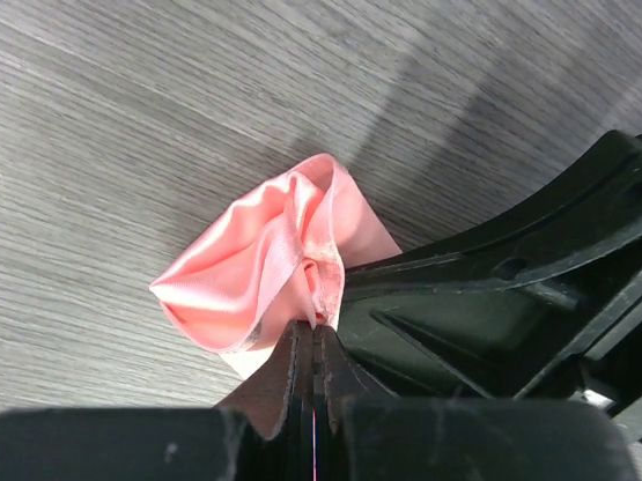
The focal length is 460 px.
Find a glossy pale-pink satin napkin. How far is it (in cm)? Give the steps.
Position in the image: (265, 266)
Edges: (183, 332), (369, 207)
Span in pixels = √((369 − 183)² + (332 − 207)²) = 224 px
Actual span ≈ 7.6 cm
Depth = focal length × actual span / span in pixels = 460 × 7.6 / 224 = 15.6 cm
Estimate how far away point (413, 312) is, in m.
0.146
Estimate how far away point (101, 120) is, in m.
0.137
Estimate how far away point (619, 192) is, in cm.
11.0
